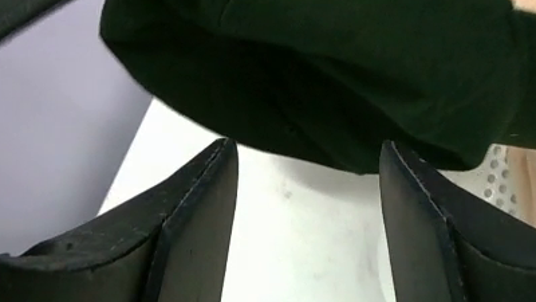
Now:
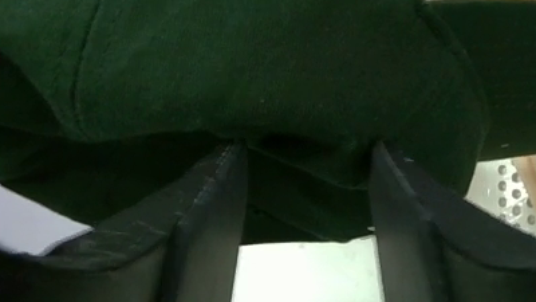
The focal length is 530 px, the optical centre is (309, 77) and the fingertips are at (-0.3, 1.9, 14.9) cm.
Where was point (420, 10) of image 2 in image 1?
[509, 14]
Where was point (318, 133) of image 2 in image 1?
[408, 85]
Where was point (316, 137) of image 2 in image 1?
[406, 88]
